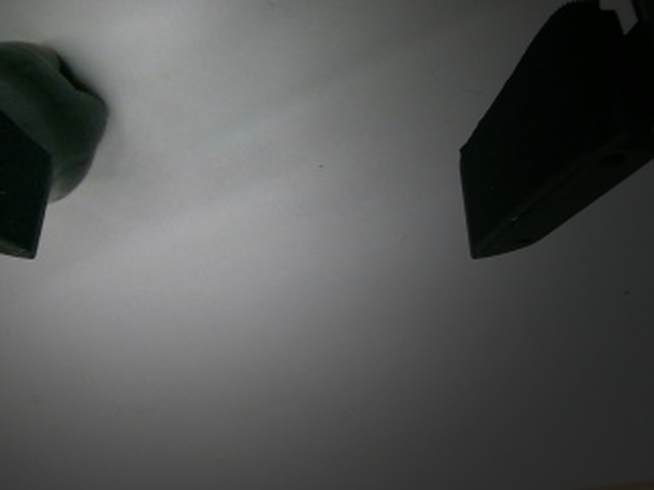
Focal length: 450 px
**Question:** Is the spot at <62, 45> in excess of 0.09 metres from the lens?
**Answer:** yes

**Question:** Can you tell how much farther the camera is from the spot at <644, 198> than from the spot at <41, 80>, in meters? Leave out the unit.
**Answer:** 0.055

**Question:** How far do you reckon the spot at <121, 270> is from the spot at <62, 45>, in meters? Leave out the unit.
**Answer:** 0.115

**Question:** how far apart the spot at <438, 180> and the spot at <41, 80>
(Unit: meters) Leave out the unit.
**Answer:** 0.162

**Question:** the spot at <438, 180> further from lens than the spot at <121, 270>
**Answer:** no

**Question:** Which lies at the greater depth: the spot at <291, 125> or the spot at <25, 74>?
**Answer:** spot at <291, 125>

